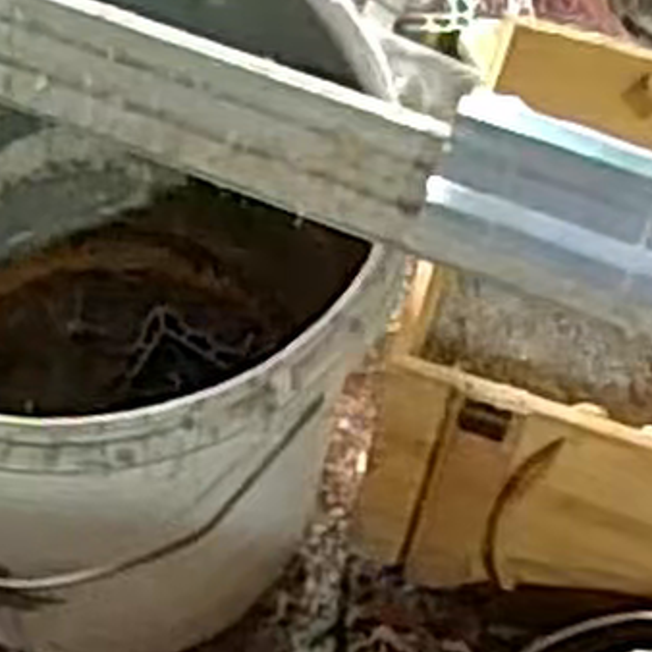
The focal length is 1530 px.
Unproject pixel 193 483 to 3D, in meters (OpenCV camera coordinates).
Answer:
(-0.055, 0.064, 0.640)

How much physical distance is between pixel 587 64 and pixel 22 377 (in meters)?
0.381

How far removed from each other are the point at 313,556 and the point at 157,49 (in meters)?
0.379

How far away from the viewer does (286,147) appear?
63.8 centimetres

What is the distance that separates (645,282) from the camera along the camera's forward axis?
23.81 inches

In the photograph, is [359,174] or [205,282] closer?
[359,174]

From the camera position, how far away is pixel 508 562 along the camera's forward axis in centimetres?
85.1

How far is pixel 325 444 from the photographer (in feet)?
3.021

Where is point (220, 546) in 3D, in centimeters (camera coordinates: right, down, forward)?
(-5.9, 12.3, 87.4)

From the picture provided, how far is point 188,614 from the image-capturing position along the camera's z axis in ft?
2.868

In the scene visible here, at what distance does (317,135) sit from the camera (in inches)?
24.87

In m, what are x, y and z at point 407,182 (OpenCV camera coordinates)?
(0.034, -0.059, 0.631)

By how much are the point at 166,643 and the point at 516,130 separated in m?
0.413

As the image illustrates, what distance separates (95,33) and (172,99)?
0.046 metres

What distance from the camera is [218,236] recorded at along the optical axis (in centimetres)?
95.5

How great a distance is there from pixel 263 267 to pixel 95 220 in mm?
109

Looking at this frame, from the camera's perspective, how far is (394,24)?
1134mm

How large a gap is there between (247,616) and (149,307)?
7.73 inches

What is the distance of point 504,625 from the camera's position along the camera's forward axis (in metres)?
0.910

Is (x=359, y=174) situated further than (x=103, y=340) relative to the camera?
No
